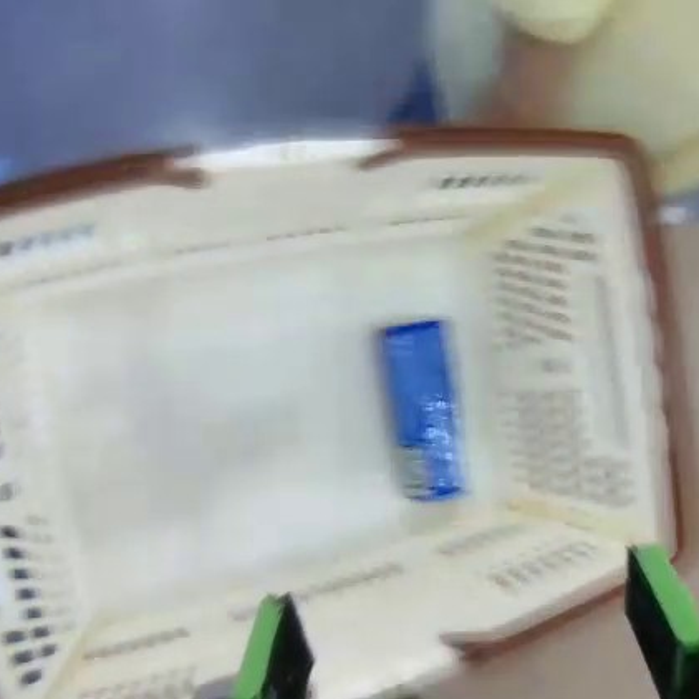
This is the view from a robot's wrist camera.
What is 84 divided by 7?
12

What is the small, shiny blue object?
A blue packet or wrapped item

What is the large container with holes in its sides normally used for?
It is normally used for holding or carrying things, such as laundry or household items.

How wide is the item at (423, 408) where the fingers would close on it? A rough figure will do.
Measured across, the item at (423, 408) comes to 6 cm.

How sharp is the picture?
The picture is quite blurry, with little fine detail visible.

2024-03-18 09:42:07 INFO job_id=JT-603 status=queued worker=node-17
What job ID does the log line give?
JT-603

